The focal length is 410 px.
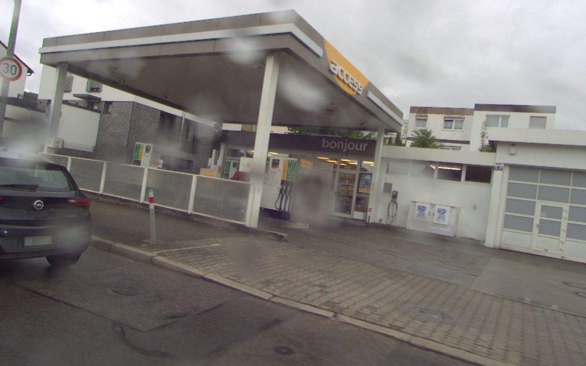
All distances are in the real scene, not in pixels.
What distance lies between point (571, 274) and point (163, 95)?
16.4 meters

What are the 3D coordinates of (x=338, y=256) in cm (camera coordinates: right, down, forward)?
(93, 146, 852)

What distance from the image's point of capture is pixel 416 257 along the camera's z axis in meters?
10.5

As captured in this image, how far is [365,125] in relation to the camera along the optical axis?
18436 millimetres

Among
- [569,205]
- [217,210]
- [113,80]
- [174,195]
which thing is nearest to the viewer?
[217,210]

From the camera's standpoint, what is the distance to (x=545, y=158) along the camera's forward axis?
15600 mm

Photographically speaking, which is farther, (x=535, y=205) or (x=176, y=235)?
(x=535, y=205)

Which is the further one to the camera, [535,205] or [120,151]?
[120,151]

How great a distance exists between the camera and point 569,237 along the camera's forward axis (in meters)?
15.4

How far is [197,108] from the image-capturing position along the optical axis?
20.5 m

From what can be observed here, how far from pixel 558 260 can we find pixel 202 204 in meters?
12.8

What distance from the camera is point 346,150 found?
19.3 m

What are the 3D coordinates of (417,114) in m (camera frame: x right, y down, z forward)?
(12.45, -6.64, 41.81)

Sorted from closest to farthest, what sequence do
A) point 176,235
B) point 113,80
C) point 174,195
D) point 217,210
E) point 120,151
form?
point 176,235 < point 217,210 < point 174,195 < point 113,80 < point 120,151

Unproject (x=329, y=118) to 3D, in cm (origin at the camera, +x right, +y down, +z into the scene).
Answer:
(160, -273, 1811)

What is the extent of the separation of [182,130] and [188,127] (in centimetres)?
111

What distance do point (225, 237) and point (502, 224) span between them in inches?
476

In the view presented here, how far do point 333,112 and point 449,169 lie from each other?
22.2ft

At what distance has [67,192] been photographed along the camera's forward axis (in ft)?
14.6

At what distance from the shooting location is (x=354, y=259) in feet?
28.5

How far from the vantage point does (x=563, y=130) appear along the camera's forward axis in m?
15.0

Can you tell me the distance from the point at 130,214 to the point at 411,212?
11.4 meters

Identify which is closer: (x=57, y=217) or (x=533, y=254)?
(x=57, y=217)
